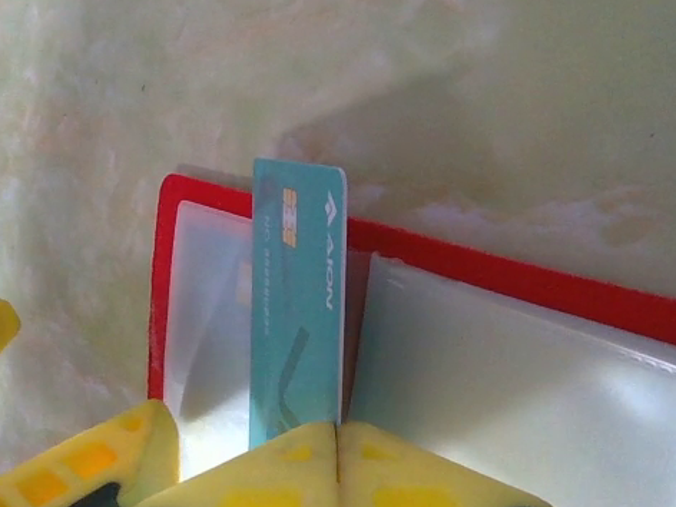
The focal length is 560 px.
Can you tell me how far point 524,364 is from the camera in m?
0.101

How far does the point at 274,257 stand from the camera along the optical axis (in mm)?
111

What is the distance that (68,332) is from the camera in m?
0.212

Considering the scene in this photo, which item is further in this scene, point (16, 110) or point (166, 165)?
point (16, 110)

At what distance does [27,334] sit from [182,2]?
160 millimetres

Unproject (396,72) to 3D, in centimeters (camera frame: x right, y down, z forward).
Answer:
(1.2, -3.7, 11.4)

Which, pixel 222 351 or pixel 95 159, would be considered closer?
pixel 222 351

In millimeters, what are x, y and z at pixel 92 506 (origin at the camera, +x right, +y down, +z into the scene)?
(-51, 52, 116)

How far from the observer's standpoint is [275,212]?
0.363 ft

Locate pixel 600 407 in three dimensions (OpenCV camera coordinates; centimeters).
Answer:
(4.2, 2.5, 9.0)

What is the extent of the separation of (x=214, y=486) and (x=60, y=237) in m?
0.168

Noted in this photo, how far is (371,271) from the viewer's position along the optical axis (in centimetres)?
11.8

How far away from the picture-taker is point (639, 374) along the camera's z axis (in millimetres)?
85

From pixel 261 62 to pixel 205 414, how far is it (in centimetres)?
9.8

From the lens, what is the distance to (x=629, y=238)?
0.090 metres

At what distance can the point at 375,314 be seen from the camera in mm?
119

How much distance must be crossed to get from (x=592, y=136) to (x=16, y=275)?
234 mm

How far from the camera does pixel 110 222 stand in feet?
0.612

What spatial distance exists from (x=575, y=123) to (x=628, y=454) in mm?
54

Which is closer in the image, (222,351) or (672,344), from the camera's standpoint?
(672,344)

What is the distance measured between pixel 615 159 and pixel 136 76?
0.459 feet

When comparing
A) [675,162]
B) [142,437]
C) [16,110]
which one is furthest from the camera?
[16,110]

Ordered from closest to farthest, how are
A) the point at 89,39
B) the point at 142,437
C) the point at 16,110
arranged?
the point at 142,437 < the point at 89,39 < the point at 16,110
